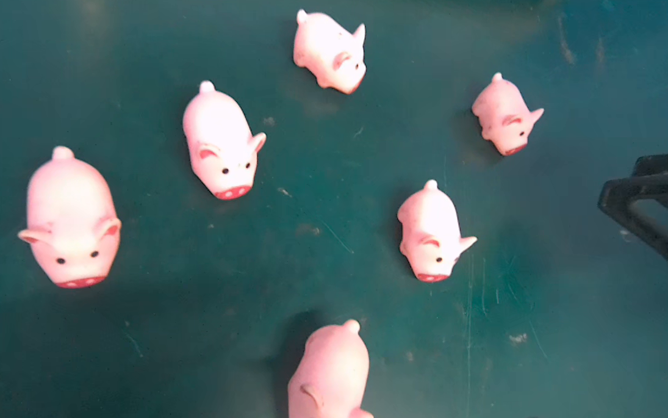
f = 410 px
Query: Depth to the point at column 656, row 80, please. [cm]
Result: 43.1 centimetres
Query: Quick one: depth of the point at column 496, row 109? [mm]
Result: 281 millimetres
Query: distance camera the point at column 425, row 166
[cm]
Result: 26.5 centimetres
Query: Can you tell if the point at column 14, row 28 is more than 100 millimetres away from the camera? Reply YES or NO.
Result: YES
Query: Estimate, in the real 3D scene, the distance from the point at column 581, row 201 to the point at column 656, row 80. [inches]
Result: 8.2 inches
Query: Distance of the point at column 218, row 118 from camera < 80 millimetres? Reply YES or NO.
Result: NO
